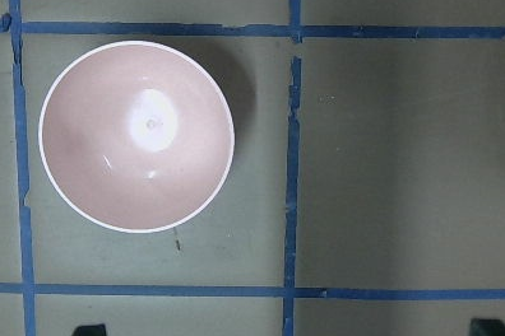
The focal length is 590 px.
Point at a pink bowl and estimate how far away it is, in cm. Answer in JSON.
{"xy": [137, 130], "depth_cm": 51.3}
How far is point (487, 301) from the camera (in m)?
0.55
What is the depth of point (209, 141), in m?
0.50
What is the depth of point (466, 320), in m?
0.55
